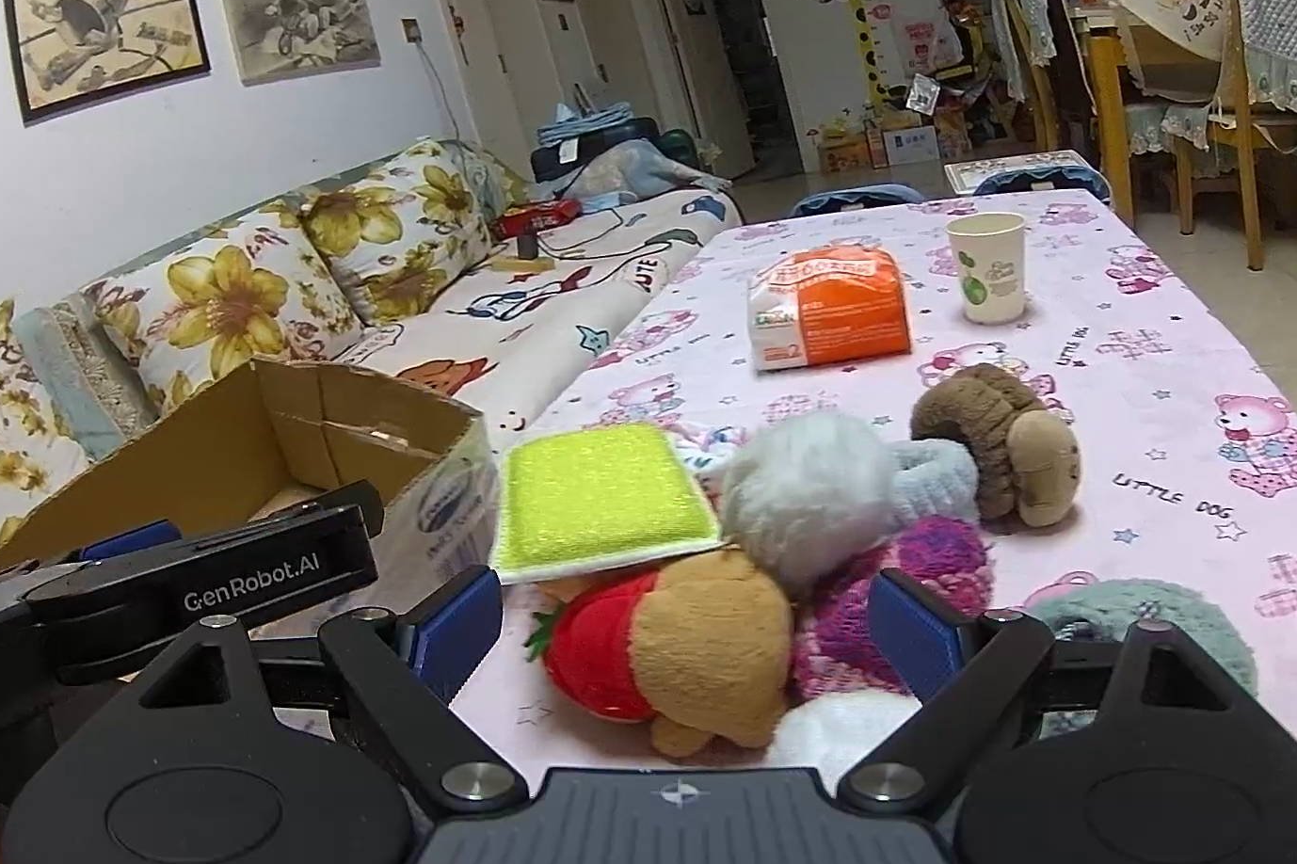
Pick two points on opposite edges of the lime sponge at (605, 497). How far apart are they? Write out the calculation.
True span ≈ 8.0 cm
Endpoints: (498, 517), (697, 481)
Apparent span = √((697 - 498)² + (517 - 481)²) = 202 px
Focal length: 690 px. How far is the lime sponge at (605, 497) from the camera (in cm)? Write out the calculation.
Depth = focal length × true span / apparent span = 690 × 8.0 / 202 = 27.3 cm
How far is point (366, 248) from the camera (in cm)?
126.2
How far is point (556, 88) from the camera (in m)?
2.49
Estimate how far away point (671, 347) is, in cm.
59.2
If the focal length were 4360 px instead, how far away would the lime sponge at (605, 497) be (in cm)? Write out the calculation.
Depth = focal length × true span / apparent span = 4360 × 8.0 / 202 = 172.7 cm
